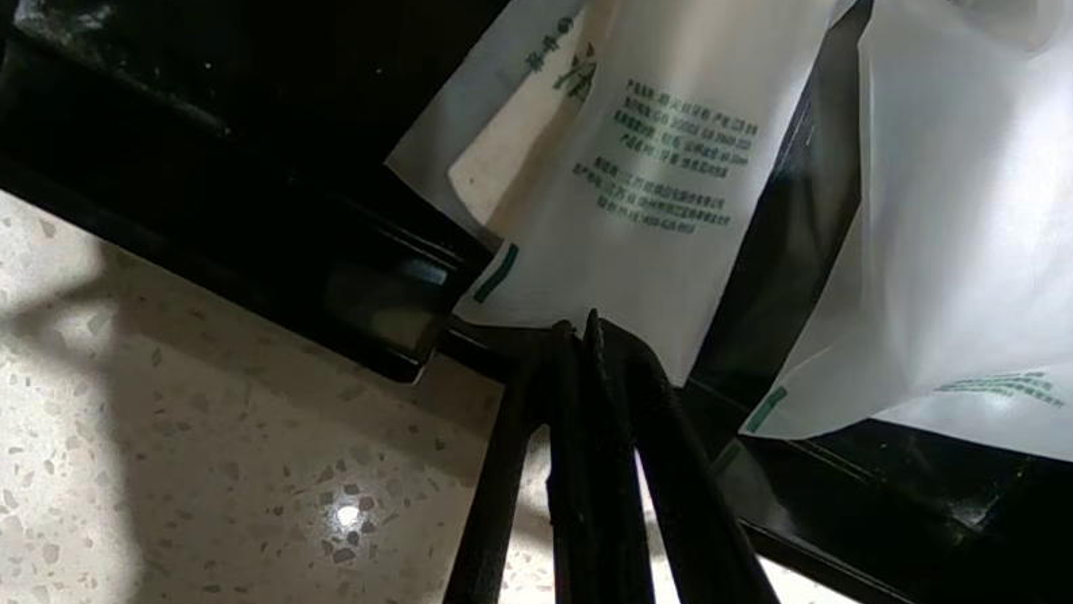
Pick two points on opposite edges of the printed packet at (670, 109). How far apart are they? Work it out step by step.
Actual size ≈ 2.7 cm
Edge pixels: (592, 78), (777, 153)
Apparent size = sqrt((777 - 592)^2 + (153 - 78)^2) = 200 px
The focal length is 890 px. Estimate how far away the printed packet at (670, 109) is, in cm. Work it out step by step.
Distance from the camera = focal length * actual size / apparent size = 890 * 2.7 / 200 = 12.0 cm
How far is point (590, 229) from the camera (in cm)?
12.3
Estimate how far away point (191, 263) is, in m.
0.11
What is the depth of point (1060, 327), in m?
0.12
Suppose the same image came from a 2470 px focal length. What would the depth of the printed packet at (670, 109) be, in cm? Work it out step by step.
Distance from the camera = focal length * actual size / apparent size = 2470 * 2.7 / 200 = 33.3 cm
